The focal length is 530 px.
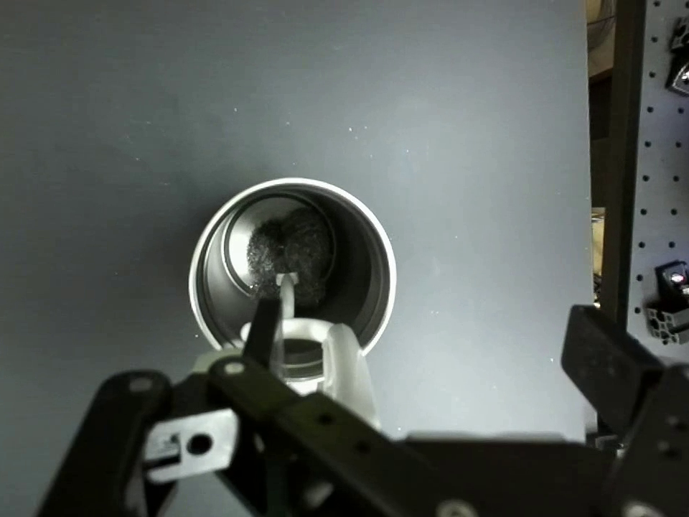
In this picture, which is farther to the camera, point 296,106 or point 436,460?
point 296,106

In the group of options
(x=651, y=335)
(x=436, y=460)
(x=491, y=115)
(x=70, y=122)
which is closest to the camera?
(x=436, y=460)

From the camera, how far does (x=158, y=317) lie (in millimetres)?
433

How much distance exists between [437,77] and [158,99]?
231mm

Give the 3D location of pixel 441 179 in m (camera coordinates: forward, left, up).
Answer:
(0.457, -0.083, 0.068)

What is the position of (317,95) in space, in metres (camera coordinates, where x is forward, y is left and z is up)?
(0.435, 0.022, 0.134)

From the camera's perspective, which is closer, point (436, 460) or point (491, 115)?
point (436, 460)

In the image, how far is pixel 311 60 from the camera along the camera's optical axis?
1.417ft

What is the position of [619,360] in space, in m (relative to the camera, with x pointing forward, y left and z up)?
(0.133, -0.068, -0.026)

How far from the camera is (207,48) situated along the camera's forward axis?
0.42m

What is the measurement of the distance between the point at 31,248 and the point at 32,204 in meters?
0.04

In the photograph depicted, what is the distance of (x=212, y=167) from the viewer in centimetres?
42.8

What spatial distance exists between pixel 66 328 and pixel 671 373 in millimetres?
427

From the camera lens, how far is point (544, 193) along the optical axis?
0.47 metres

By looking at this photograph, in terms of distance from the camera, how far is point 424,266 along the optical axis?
18.17 inches

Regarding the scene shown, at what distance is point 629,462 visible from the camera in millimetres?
81

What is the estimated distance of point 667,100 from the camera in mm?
479

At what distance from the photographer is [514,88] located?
45.9 centimetres

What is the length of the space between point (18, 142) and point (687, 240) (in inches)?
22.86

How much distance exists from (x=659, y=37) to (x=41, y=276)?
22.17 inches

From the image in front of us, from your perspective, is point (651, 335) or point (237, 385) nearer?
point (237, 385)

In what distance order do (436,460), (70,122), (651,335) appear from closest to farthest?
(436,460) → (70,122) → (651,335)

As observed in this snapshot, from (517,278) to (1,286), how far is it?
433 millimetres
